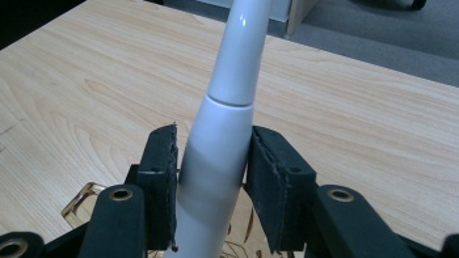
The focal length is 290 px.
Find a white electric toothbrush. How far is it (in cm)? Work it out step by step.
Position in the image: (224, 136)
Edge pixels: (191, 125), (249, 137)
Apparent size = √((249 − 191)² + (137 − 125)²) = 59 px
True size ≈ 1.9 cm
Distance = focal length × true size ÷ apparent size = 290 × 1.9 ÷ 59 = 9.3 cm
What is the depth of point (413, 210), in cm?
20.5
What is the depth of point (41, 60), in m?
0.368
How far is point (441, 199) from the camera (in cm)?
20.9
